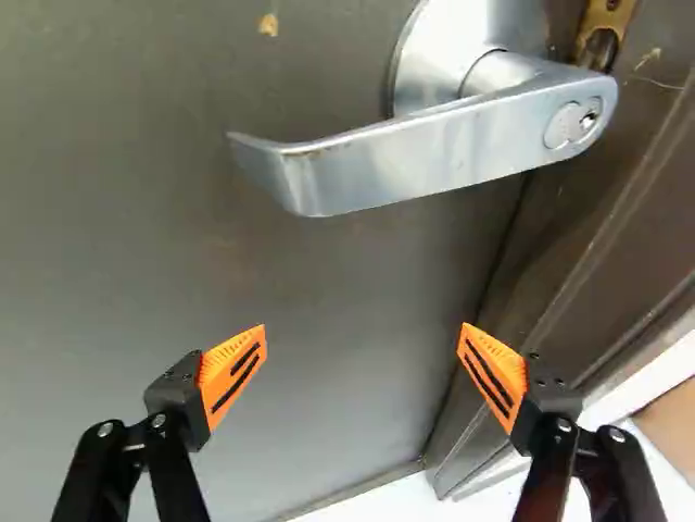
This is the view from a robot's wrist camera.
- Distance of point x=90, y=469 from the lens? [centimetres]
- about 8.5 cm
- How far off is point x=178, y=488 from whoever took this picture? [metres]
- about 0.081 m
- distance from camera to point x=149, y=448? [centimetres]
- about 9.5 cm
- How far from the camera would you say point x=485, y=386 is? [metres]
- about 0.147 m
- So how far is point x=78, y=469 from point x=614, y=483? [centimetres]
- about 18.5 cm
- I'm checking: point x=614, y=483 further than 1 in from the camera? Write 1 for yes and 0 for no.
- 1
